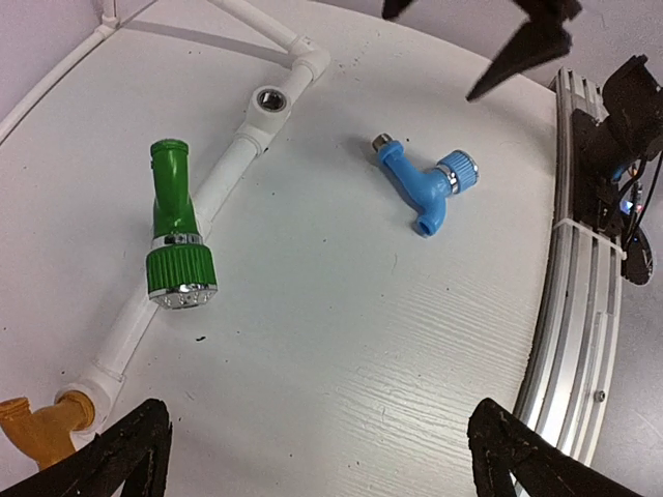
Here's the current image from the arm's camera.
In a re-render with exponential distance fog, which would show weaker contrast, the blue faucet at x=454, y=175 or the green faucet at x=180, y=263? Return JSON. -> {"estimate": "the blue faucet"}
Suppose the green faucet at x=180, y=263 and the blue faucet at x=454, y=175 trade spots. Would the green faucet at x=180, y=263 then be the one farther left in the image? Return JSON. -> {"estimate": "no"}
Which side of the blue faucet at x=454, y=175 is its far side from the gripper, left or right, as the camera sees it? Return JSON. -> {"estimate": "right"}
